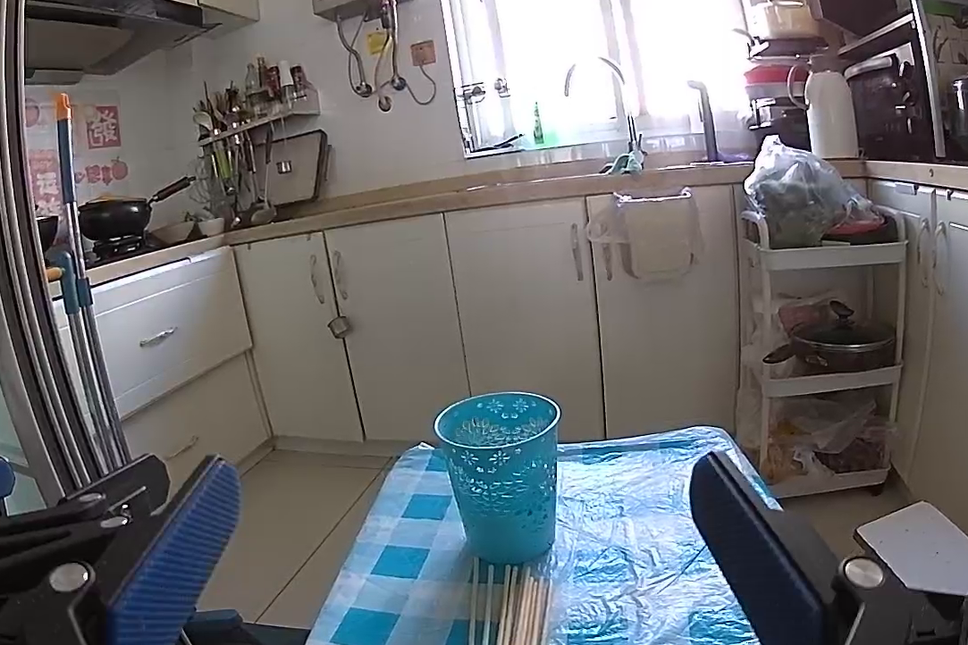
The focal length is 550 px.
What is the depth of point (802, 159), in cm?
90.4
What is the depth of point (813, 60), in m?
1.12
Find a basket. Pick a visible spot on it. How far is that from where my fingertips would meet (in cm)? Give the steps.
Where the fingertips would meet: pixel (468, 458), depth ≈ 12.9 cm
Basket: pixel (500, 521), depth ≈ 52.7 cm
Forward = object depth − fingertip depth = 52.7 − 12.9 = 39.8 cm
Right of the fingertips ≈ 3.7 cm
Down from the fingertips ≈ 18.0 cm
Distance = √(forward² + right² + down²) = √(39.8² + 3.7² + 18.0²) = 43.8 cm
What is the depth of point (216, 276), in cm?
154.4
